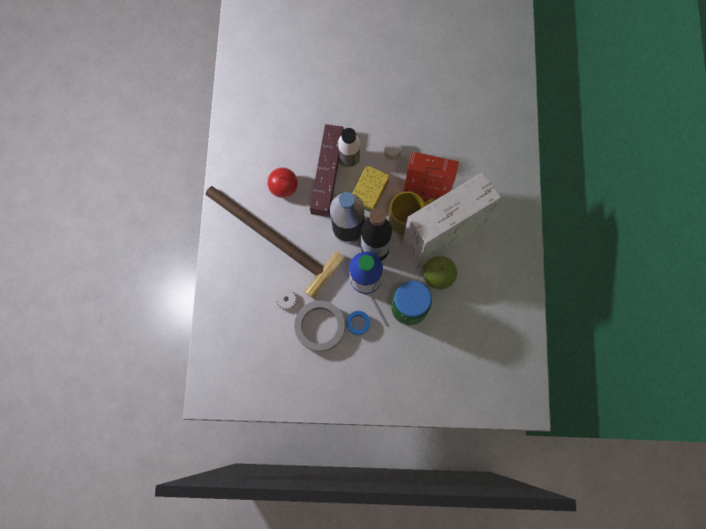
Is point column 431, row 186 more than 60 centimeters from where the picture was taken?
yes

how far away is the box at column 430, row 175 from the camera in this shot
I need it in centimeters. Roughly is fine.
128 centimeters

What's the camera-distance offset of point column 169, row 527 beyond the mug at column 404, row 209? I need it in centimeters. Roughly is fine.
50 centimeters

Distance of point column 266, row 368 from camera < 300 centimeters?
yes

